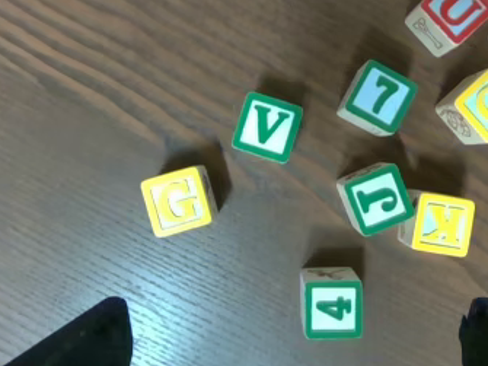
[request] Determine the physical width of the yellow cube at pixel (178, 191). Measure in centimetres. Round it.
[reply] Probably around 3 cm.
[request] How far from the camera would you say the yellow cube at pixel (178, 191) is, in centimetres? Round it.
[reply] It's about 24 cm away.
